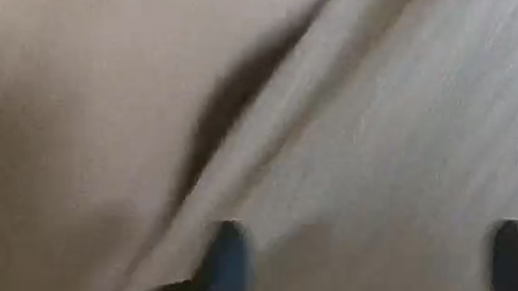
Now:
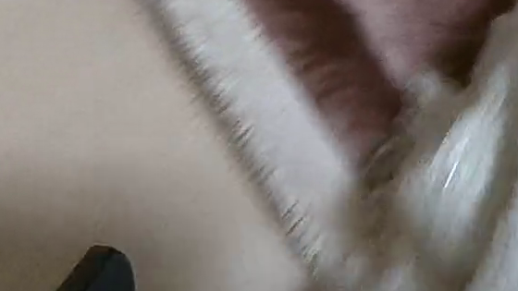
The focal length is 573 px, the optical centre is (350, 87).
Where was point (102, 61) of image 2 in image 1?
out of view
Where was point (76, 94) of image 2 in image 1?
out of view
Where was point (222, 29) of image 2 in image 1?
out of view
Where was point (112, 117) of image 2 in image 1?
out of view
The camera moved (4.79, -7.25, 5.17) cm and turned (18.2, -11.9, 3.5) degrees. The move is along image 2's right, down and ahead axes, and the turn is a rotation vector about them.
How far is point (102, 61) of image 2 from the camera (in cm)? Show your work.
In image 1: out of view, so can't triangulate
Depth ≈ 19.9 cm
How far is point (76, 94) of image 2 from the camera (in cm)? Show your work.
In image 1: out of view, so can't triangulate
Depth ≈ 19.2 cm
